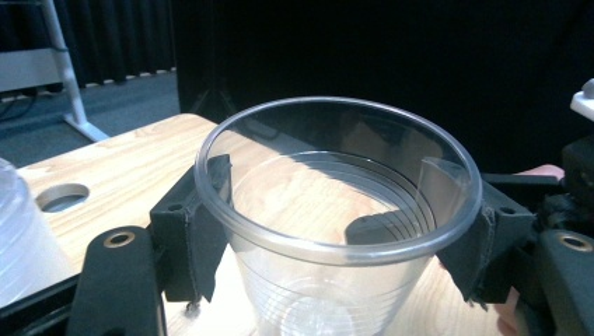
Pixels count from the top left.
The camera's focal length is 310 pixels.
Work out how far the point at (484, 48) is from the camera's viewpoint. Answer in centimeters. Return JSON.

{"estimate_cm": 78.3}

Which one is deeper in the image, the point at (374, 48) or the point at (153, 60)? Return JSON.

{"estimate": "point at (153, 60)"}

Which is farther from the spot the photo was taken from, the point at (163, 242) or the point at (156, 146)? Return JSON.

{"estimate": "point at (156, 146)"}

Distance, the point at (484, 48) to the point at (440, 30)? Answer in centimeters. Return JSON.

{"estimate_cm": 12.2}

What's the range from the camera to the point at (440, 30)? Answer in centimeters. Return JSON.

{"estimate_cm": 82.6}

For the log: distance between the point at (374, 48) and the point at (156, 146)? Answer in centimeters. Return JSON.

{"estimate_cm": 76.0}

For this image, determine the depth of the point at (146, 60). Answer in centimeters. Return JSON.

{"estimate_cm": 222.3}

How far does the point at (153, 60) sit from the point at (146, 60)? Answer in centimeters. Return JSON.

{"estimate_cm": 4.8}

